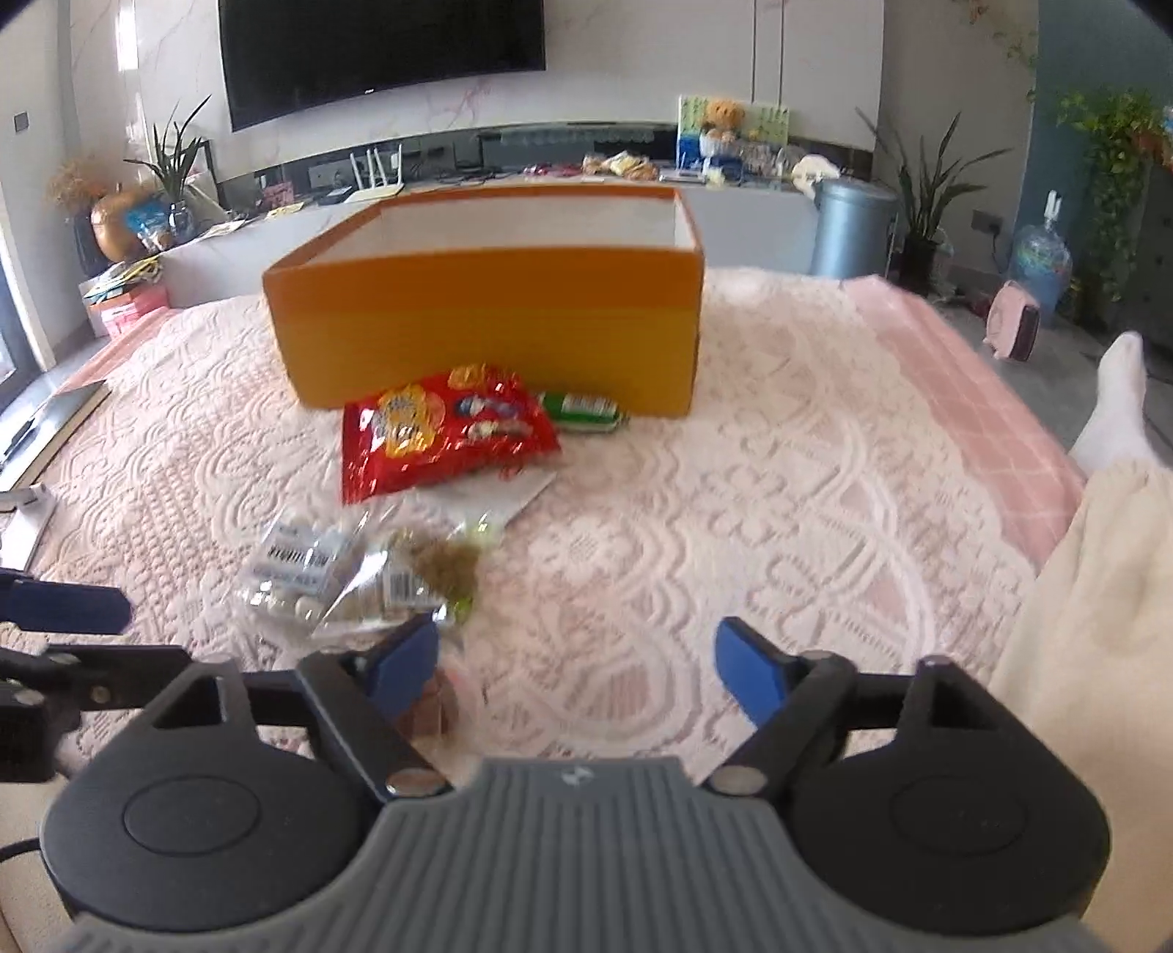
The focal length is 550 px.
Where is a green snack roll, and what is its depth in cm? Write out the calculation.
Pixel: (572, 411)
Edges: (545, 410), (625, 418)
Span in pixels = √((625 - 545)² + (418 - 410)²) = 80 px
Actual span ≈ 4.9 cm
Distance = focal length × actual span / span in pixels = 550 × 4.9 / 80 = 33.7 cm
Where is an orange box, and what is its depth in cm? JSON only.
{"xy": [572, 289], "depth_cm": 30.1}
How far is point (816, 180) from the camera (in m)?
1.42
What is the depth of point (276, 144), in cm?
153.9
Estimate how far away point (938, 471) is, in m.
0.32
